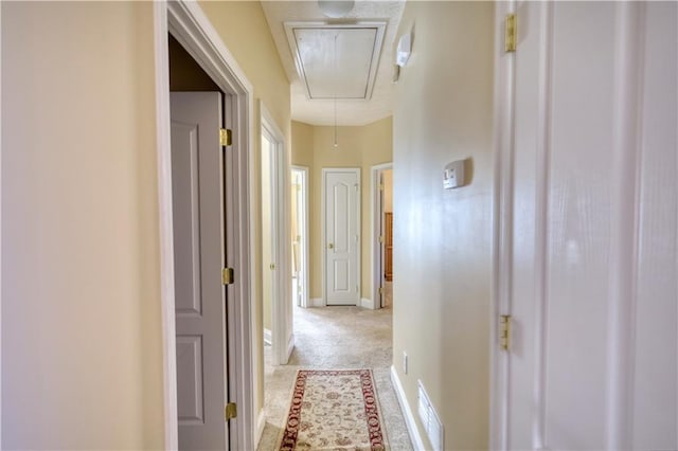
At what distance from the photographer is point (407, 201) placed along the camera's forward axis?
2.20 m

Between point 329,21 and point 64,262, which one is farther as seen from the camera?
point 329,21

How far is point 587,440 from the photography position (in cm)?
64

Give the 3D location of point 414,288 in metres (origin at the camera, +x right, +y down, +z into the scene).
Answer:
(0.46, 0.38, 1.98)

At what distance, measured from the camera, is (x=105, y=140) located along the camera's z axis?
794 millimetres

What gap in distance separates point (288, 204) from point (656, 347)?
2.96 meters

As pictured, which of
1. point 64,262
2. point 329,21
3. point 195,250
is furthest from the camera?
point 329,21

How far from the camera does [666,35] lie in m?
0.50

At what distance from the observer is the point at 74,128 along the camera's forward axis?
0.77 meters

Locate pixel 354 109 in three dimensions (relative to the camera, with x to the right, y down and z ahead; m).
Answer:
(0.20, -1.54, 4.32)

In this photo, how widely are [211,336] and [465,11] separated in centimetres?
192

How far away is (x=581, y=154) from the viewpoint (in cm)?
65

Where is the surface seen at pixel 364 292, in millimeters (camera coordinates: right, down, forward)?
(410, 1064, 5168)

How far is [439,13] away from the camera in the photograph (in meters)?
1.49

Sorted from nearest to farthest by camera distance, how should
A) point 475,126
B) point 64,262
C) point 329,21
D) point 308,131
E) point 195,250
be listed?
1. point 64,262
2. point 475,126
3. point 195,250
4. point 329,21
5. point 308,131

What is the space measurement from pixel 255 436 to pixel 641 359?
6.72 ft

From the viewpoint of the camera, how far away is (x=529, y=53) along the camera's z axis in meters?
0.81

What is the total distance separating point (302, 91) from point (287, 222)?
61.8 inches

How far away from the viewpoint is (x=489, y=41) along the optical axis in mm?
1019

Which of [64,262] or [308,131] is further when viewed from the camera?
[308,131]

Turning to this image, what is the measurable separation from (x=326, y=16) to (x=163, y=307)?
219cm

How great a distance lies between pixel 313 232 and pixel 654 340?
4736 millimetres
